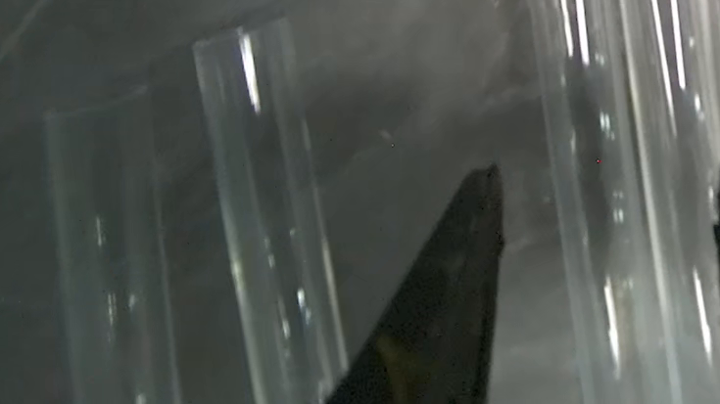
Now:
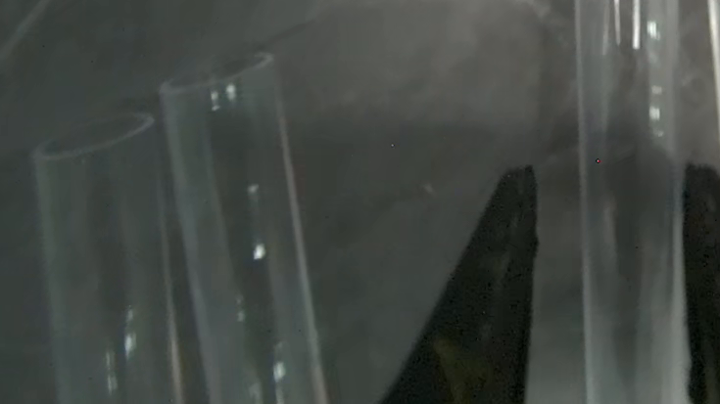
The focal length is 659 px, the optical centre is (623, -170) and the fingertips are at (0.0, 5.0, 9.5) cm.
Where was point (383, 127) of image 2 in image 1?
[344, 85]
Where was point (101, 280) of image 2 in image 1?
[103, 231]
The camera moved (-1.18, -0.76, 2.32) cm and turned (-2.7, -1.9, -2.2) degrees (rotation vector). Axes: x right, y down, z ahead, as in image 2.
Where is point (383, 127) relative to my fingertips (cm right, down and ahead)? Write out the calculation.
Match in image 1: (344, 85)
Lens distortion: small
Without the rotation = (344, 85) rotated by (2.7, 1.9, 2.2) degrees = (365, 37)
Shift in y = 37 - 127 = -90 px
Pixels from centre = 37 - (-170) = 207 px
Depth = (focal length × move down - pixels from centre × move ahead) / shift = (659 × (-0.76) - 207 × 2.32) / (-90) = (-500.84 - 480.24) / (-90) = -981.08 / (-90) = 10.9 cm
Right of the camera ≈ -4.0 cm
Down from the camera ≈ 4.6 cm
Offset = (right, down, depth) - fingertips = (-4.0, 4.6, 10.9) - (0.0, 5.0, 9.5) = (-4.0, -0.4, 1.4) cm
Would closing now pinch that exact spot? maybe
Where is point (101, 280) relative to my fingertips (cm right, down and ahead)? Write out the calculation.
Match in image 1: (103, 231)
Lens distortion: small
Without the rotation = (103, 231) rotated by (2.7, 1.9, 2.2) degrees = (137, 162)
Shift in y = 162 - 280 = -118 px
Pixels from centre = 162 - (-170) = 332 px
Depth = (focal length × move down - pixels from centre × move ahead) / shift = (659 × (-0.76) - 332 × 2.32) / (-118) = (-500.84 - 770.24) / (-118) = -1271.08 / (-118) = 10.8 cm
Right of the camera ≈ -8.6 cm
Down from the camera ≈ 6.9 cm
Offset = (right, down, depth) - fingertips = (-8.6, 6.9, 10.8) - (0.0, 5.0, 9.5) = (-8.6, 1.9, 1.3) cm
Would closing now pinch that exact spot? no
